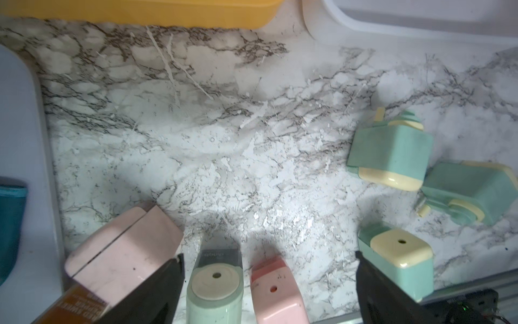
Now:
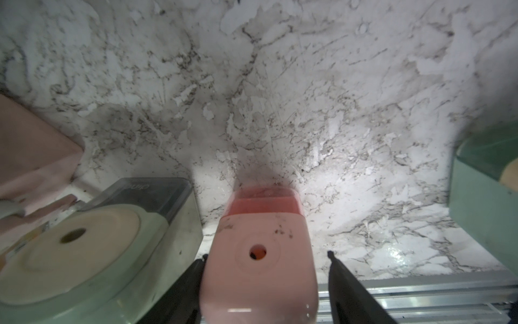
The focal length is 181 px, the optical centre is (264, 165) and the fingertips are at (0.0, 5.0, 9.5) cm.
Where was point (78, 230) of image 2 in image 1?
[216, 273]
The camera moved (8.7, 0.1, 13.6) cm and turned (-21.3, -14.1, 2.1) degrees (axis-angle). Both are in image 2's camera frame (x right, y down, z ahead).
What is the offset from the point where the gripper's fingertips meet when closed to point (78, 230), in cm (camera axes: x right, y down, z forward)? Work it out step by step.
Match in image 1: (216, 273)
Lens distortion: small
Without the rotation = (216, 273) rotated by (21.3, 14.1, -2.1) degrees = (267, 194)
Disparity in x = 267 - 78 = 189 px
Pixels from centre = 267 - 264 = 3 px
Depth = (focal length * move right - pixels from centre * move ahead) / disparity = (181 * 8.7 - 3 * 13.6) / 189 = (1574.7 - 40.8) / 189 = 1533.9 / 189 = 8.1 cm
Right of the camera = (x - centre x) * depth / focal length = (78 - 264) * 8.1 / 181 = -8.3 cm
Down from the camera = (y - centre y) * depth / focal length = (230 - 165) * 8.1 / 181 = 2.9 cm
Offset = (right, down, depth) - fingertips = (-8.3, 2.9, 8.1) - (0.0, 5.0, 9.5) = (-8.3, -2.1, -1.4) cm
Is that point where the fingertips would close? no
